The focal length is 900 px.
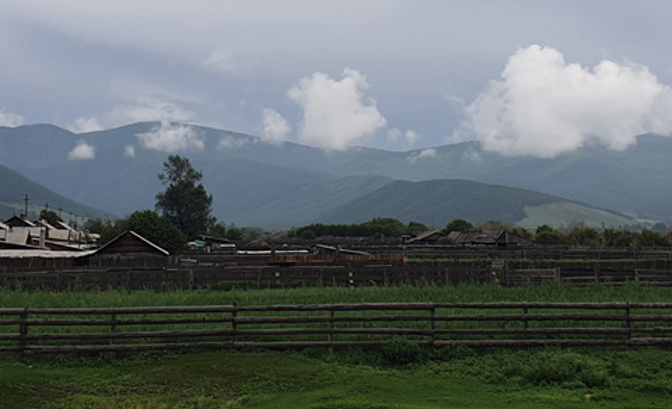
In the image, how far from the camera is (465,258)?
65671 millimetres

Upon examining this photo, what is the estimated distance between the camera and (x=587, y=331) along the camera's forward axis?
2300 centimetres

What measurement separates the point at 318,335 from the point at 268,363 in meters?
2.39

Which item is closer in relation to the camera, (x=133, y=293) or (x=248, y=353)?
(x=248, y=353)

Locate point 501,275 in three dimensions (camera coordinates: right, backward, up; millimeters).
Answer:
(7528, -40441, -3214)

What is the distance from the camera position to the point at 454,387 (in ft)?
66.4

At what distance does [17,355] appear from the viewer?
2265 cm

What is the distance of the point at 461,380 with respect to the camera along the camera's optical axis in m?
20.8

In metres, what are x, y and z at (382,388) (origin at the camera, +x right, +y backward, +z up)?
(1.04, -19.72, -4.03)

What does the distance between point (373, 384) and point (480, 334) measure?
14.9 feet

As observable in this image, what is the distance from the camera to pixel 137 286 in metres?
41.0

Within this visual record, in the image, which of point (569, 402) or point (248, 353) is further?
point (248, 353)

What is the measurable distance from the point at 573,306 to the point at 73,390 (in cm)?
1222

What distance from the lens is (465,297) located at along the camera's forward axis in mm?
31511

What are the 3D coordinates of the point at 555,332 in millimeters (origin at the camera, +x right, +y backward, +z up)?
(5729, -23278, -3352)

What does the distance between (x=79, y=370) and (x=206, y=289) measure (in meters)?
17.5

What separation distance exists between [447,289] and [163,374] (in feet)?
50.6

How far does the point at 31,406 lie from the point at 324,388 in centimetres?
605

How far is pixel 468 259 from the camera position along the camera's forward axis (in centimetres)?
5947

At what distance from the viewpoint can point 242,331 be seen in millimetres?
23048

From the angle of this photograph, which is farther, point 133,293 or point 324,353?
point 133,293

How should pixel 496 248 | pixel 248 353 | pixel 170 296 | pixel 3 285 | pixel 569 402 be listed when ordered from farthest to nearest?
pixel 496 248
pixel 3 285
pixel 170 296
pixel 248 353
pixel 569 402

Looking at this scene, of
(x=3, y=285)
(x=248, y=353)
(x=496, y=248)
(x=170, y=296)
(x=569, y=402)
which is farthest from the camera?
(x=496, y=248)
